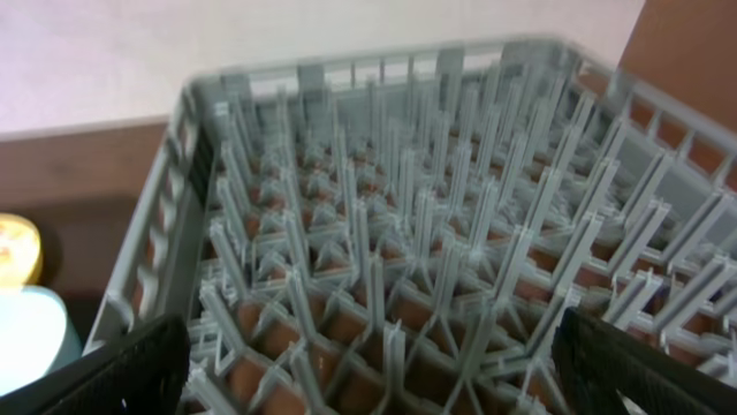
The estimated depth of the yellow plate at (21,261) from the camera is 35.4 centimeters.
In the photo, the yellow plate at (21,261) is found to the left of the gripper.
